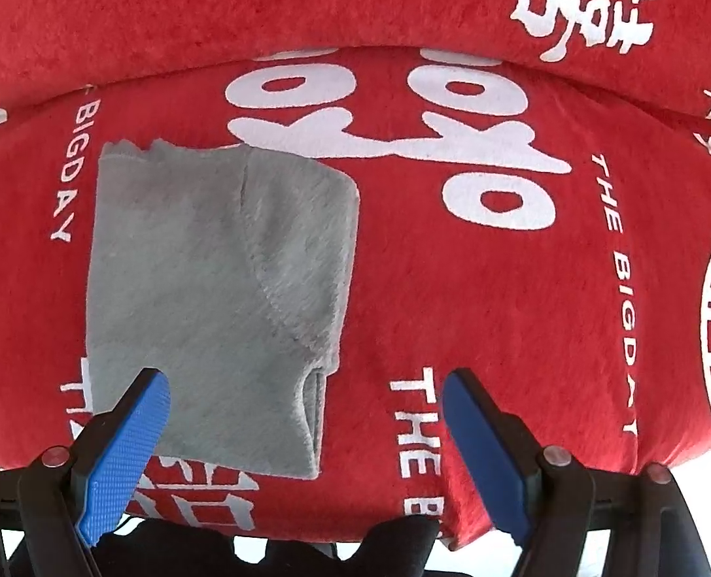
1. Point column 251, row 482 nearer to the lens than point column 329, row 82? (Y/N)
Y
2. Find the distance between point column 157, row 514 and the camera.
Maybe 37 centimetres.
3. Point column 449, row 155 closer than 20 centimetres to the lens? (Y/N)
N
4. distance camera point column 474, row 519
That's 37 centimetres.
